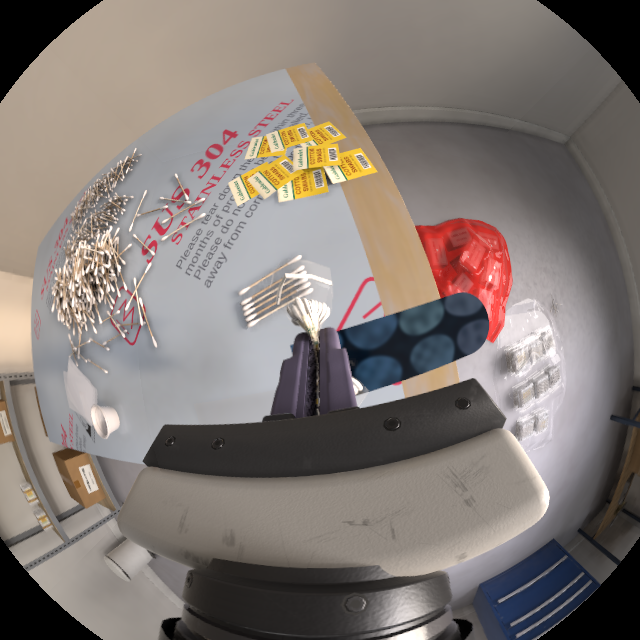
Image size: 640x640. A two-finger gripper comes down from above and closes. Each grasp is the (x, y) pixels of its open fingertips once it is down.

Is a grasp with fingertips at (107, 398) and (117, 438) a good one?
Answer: Yes

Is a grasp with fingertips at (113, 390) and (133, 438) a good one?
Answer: No

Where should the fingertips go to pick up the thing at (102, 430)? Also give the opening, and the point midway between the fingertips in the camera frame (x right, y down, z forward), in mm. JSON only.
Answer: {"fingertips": [[103, 395], [119, 441]], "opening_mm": 75, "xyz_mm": [-323, 152, 232]}

